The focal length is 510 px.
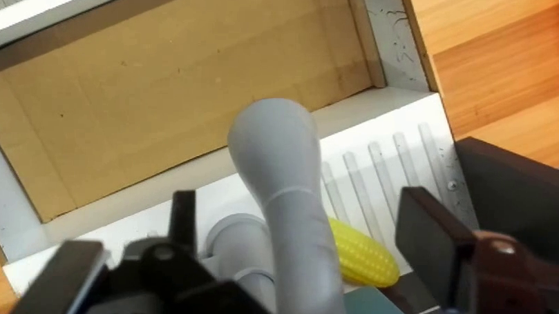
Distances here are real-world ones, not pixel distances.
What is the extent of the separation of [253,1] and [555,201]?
25.7 cm

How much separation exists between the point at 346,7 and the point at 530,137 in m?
0.170

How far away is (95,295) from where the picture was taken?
0.338 ft

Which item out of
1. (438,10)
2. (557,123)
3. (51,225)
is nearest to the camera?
(438,10)

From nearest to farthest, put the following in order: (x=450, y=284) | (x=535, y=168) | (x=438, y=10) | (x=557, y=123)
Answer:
(x=450, y=284) → (x=535, y=168) → (x=438, y=10) → (x=557, y=123)

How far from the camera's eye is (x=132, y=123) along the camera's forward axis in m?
0.421

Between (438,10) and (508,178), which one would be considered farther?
(438,10)

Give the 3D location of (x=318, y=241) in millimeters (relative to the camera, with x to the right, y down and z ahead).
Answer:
(11, 24, 148)

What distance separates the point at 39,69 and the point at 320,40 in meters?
0.234

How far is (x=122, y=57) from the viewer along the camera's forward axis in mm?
403

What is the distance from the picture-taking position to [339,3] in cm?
42.8

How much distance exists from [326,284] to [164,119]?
316 millimetres

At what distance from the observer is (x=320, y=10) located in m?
0.427

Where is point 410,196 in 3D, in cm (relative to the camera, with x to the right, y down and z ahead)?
(4.0, 1.2, 16.5)

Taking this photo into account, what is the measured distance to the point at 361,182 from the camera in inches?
14.43

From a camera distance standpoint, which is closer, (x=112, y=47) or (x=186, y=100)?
(x=112, y=47)

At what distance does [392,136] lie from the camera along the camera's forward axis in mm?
364

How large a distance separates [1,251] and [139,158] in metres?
0.136

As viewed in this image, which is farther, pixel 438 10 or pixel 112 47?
pixel 112 47

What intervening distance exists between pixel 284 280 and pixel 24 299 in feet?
0.225

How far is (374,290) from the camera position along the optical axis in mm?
308

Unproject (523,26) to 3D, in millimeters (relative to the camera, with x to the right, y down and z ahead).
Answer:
(159, -86, 359)

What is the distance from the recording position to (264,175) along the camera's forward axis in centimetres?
17.5
